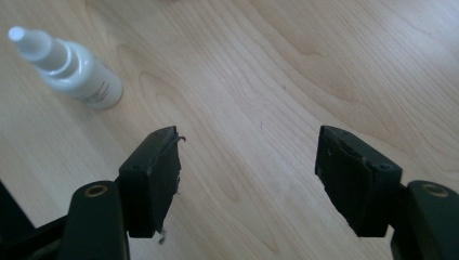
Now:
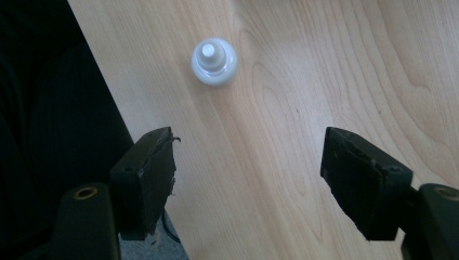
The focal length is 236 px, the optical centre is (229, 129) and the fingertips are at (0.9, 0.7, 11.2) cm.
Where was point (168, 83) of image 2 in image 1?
[48, 119]
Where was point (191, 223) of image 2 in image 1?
out of view
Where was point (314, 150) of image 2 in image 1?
[232, 146]
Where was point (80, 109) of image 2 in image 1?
out of view
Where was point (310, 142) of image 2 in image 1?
[225, 139]
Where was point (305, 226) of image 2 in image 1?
[253, 239]
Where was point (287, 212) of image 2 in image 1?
[225, 228]
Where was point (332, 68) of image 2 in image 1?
[222, 58]
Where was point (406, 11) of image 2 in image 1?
out of view
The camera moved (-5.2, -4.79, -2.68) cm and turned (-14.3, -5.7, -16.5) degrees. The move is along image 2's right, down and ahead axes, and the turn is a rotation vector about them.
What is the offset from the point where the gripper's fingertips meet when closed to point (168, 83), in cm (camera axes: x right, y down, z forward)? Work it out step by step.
Match in image 1: (48, 119)
Lens distortion: small
Corrected for the turn = (48, 119) rotated by (14.3, 5.7, 16.5) degrees = (90, 13)
Parallax in x = 90 - 168 = -78 px
Pixels from centre = 90 - 229 = -139 px
Depth = (focal length * move right - pixels from centre * move ahead) / parallax = (236 * (-5.2) - (-139) * (-2.68)) / (-78) = (-1227.2 - 372.52) / (-78) = -1599.72 / (-78) = 20.5 cm
Right of the camera = (x - centre x) * depth / focal length = (168 - 229) * 20.5 / 236 = -5.3 cm
Down from the camera = (y - centre y) * depth / focal length = (83 - 129) * 20.5 / 236 = -4.0 cm
Offset = (right, down, depth) - fingertips = (-5.3, -4.0, 20.5) - (0.9, 0.7, 11.2) = (-6.2, -4.7, 9.3) cm
If I closed now, would that point be between the fingertips? no
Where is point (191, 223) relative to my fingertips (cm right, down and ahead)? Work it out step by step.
Match in image 1: out of view, so can't triangulate
Estimated depth ~ 21.7 cm
Right of the camera = (x - centre x) * depth / focal length = (191 - 229) * 21.7 / 236 = -3.5 cm
Down from the camera = (y - centre y) * depth / focal length = (223 - 129) * 21.7 / 236 = 8.6 cm
Offset = (right, down, depth) - fingertips = (-3.5, 8.6, 21.7) - (0.9, 0.7, 11.2) = (-4.4, 7.9, 10.5) cm
If I closed now, would that point be between the fingertips? no
